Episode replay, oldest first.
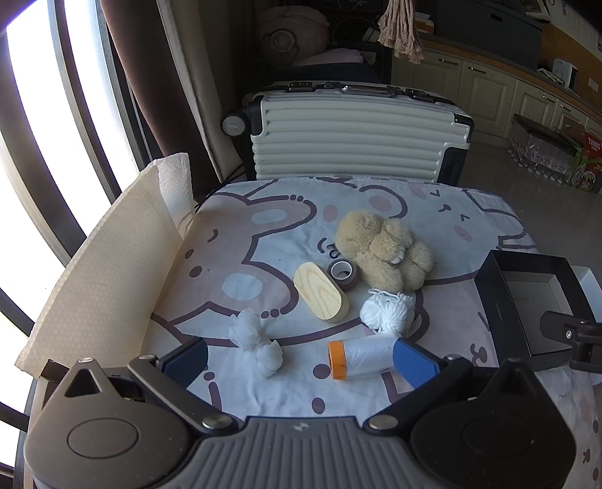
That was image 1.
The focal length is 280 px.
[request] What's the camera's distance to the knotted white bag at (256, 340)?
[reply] ~312 mm
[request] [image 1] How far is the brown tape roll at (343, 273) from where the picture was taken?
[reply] ~390 mm
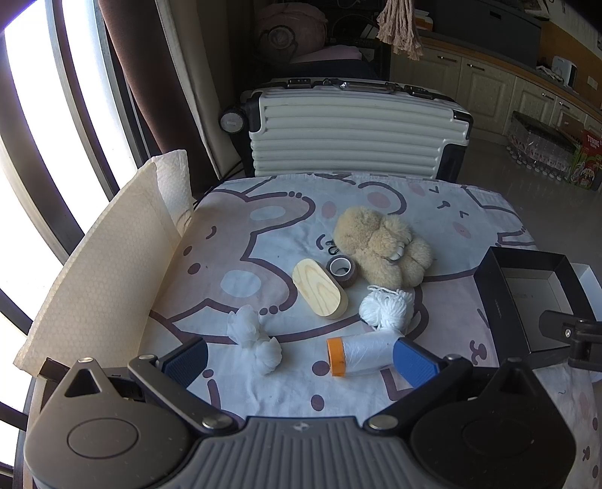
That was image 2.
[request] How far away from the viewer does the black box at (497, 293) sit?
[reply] ~323 mm
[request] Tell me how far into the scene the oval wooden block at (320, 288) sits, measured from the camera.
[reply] ~359 mm
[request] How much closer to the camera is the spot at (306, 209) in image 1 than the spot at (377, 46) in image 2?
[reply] 316 mm
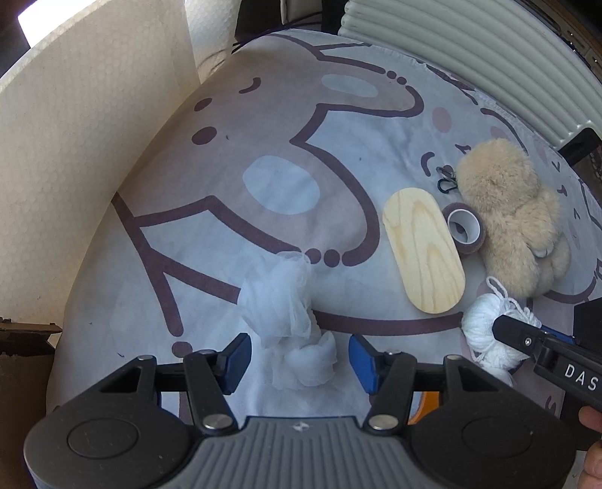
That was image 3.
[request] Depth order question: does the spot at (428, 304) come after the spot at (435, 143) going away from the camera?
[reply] no
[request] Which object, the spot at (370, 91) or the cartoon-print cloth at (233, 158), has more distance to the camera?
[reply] the spot at (370, 91)
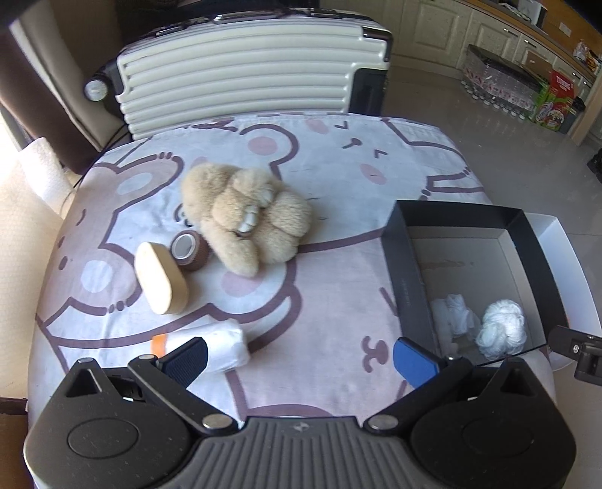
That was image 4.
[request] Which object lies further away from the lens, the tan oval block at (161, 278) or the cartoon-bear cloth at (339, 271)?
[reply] the cartoon-bear cloth
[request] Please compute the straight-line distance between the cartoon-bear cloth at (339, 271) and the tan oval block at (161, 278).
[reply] ~186 mm
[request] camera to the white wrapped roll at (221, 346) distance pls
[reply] ~225 mm
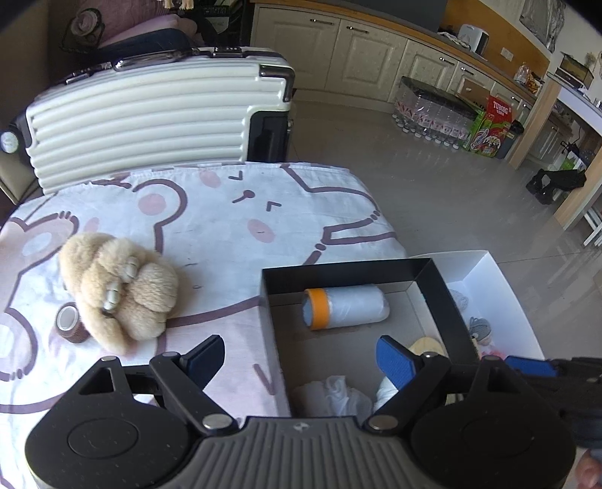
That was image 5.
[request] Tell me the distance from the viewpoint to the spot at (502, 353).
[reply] ~478 mm
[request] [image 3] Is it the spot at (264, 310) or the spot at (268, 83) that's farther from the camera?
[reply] the spot at (268, 83)
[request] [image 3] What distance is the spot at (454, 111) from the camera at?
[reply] ~267 mm
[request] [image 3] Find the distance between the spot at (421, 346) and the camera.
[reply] ~188 mm
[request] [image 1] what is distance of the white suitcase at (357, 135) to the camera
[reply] ~505 mm
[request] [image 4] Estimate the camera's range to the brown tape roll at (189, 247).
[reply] ~287 mm
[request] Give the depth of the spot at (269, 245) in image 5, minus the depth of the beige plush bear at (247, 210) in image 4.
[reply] 93 mm
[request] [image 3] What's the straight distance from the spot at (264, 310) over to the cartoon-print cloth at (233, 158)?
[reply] ~141 mm
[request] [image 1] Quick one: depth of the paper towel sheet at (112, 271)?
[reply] ~325 mm
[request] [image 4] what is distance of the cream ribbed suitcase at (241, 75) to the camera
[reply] ~362 mm
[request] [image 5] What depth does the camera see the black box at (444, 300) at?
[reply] ~282 mm
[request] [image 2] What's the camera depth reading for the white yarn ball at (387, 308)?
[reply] ~324 mm
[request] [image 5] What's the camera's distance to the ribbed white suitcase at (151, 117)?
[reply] ~334 mm
